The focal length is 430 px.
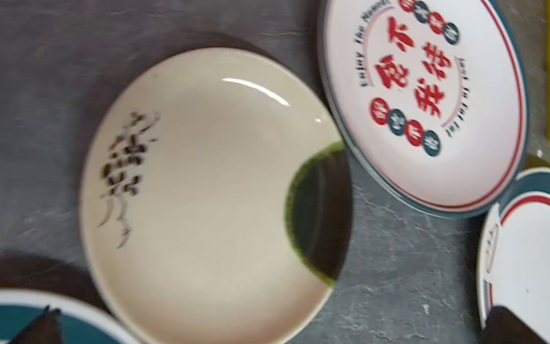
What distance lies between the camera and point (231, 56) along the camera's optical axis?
0.241 meters

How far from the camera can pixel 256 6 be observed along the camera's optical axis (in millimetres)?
271

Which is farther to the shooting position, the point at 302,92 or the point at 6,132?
the point at 302,92

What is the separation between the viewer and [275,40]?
27.5 centimetres

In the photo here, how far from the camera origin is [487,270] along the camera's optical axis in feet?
1.042

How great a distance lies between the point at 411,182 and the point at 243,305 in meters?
0.134

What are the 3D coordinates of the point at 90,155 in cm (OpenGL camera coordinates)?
(-8.7, 0.8, -20.3)

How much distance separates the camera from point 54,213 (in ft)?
0.697

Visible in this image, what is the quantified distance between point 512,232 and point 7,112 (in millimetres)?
347

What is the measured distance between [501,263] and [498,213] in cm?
3.4

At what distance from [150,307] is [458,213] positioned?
0.201 m

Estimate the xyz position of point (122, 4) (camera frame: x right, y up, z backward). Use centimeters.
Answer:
(-8.8, 9.0, -23.4)

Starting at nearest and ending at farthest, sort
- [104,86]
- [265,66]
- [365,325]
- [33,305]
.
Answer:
[33,305], [104,86], [265,66], [365,325]

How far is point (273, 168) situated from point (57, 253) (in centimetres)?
12.0

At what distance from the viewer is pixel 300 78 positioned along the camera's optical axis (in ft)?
0.921

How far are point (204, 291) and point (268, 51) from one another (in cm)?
13.9

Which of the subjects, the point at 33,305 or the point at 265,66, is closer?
the point at 33,305

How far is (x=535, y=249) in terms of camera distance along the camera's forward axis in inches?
13.93

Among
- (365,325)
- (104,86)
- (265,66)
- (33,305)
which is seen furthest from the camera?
(365,325)

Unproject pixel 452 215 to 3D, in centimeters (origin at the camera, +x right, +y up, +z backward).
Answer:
(11.7, -2.5, -29.2)

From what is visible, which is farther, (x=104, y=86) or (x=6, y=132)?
(x=104, y=86)

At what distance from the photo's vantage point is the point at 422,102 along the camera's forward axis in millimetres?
319

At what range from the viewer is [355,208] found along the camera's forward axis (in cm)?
29.0
